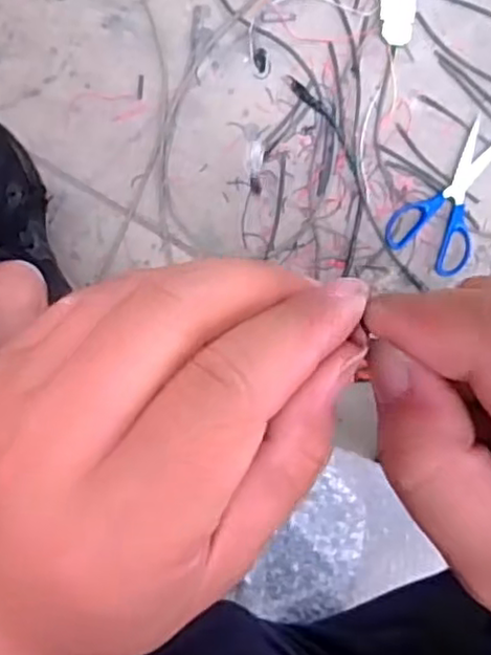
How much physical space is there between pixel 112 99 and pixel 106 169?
0.074 metres

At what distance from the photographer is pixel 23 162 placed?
0.678 metres

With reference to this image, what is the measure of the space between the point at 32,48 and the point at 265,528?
658 mm

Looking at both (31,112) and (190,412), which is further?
(31,112)

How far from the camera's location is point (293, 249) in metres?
0.724

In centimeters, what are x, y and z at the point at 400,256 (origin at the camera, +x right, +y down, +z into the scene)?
(16.2, -7.5, 72.3)

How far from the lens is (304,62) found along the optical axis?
69.6cm

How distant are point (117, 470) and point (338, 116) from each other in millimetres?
630

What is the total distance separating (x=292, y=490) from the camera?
16.6 centimetres

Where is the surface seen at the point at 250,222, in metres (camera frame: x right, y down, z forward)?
(0.005, -0.111, 0.720)

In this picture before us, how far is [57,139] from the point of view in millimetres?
700

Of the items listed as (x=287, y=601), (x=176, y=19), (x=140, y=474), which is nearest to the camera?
(x=140, y=474)

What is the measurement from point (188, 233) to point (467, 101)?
1.053 ft

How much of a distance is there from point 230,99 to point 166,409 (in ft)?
2.031

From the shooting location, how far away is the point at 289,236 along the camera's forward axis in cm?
72.3

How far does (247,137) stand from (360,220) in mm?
148

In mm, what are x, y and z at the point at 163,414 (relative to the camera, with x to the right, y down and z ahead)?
(-16, 17, 137)

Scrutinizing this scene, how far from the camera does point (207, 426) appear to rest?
13.7cm

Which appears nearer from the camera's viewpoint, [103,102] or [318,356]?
[318,356]

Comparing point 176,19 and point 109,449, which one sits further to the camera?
point 176,19

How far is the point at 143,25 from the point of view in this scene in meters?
0.683

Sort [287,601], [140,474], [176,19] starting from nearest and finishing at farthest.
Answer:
[140,474] < [287,601] < [176,19]

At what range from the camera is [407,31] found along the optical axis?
692 mm
